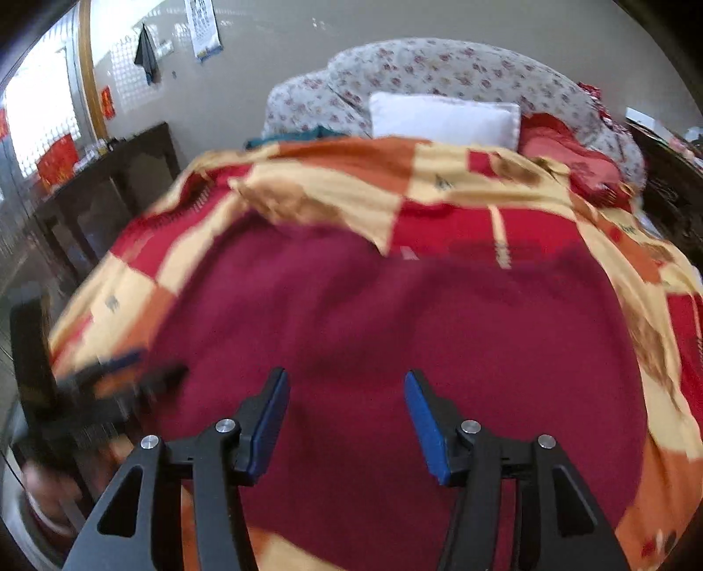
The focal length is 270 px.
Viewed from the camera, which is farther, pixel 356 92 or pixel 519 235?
pixel 356 92

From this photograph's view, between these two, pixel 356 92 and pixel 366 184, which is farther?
pixel 356 92

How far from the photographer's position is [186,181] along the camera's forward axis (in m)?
0.411

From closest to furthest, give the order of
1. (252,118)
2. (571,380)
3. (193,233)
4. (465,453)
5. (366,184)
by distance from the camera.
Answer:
1. (465,453)
2. (571,380)
3. (193,233)
4. (366,184)
5. (252,118)

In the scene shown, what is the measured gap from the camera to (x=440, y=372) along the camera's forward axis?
14.8 cm

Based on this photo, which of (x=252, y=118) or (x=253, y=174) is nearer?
(x=253, y=174)

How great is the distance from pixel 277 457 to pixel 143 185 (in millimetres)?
2220

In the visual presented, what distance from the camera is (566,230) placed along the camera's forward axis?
9.64 inches

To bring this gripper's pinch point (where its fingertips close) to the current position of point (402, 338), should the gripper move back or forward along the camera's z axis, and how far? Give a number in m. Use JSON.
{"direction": "forward", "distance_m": 0.031}

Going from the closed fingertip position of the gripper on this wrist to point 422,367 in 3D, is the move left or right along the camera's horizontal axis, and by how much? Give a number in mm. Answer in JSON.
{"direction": "right", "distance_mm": 43}

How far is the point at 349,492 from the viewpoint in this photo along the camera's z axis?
4.54 inches

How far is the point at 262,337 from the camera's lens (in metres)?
0.169

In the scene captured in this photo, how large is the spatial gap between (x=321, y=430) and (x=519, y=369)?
0.124 metres

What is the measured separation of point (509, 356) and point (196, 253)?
313mm

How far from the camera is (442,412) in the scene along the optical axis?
0.269 feet

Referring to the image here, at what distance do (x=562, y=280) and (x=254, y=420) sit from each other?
226 millimetres

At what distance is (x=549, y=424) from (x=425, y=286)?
0.402 feet

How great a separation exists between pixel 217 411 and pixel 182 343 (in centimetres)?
6.8

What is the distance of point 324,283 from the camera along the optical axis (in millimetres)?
176

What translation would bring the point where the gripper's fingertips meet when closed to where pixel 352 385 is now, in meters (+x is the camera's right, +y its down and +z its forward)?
(0.002, 0.011, 0.020)

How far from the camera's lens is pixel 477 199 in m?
0.314

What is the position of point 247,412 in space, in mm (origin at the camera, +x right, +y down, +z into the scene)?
(-34, 37, 83)

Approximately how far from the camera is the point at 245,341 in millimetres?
172

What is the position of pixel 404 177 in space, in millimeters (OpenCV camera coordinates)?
(87, -190, 369)

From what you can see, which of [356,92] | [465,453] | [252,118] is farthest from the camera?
[252,118]

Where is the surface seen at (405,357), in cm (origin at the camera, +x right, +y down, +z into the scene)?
(3.5, 3.2, 15.6)

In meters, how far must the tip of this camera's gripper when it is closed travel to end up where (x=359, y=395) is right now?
0.024
